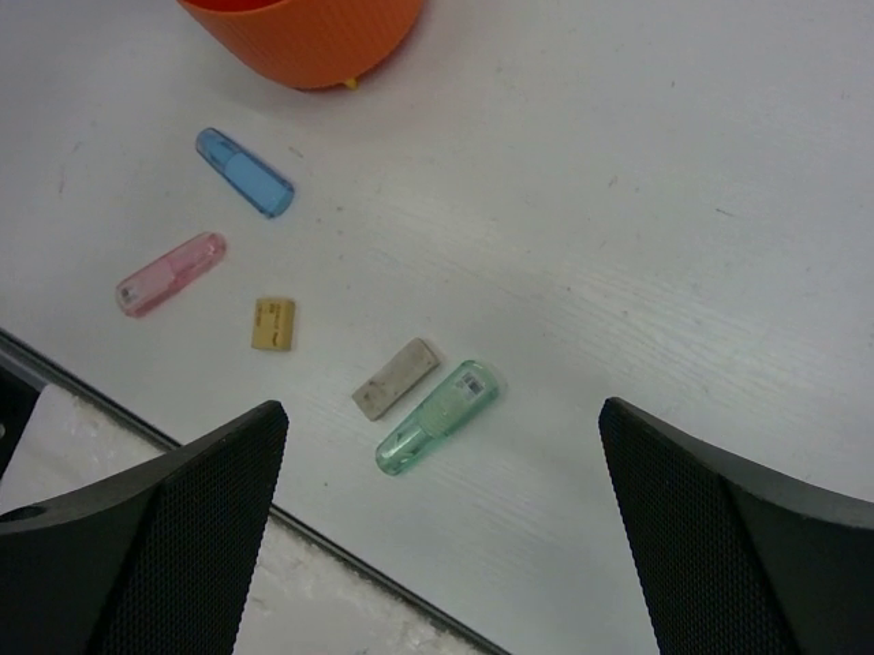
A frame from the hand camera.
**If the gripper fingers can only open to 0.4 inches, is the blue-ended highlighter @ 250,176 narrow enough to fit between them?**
no

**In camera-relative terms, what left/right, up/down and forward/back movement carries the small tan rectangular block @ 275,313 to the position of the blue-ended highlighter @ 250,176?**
0.8 inches left, 3.5 inches up, 0.4 inches forward

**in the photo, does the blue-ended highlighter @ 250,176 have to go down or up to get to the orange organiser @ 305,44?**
up

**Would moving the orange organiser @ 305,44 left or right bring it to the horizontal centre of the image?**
right

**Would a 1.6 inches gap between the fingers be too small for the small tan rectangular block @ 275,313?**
no

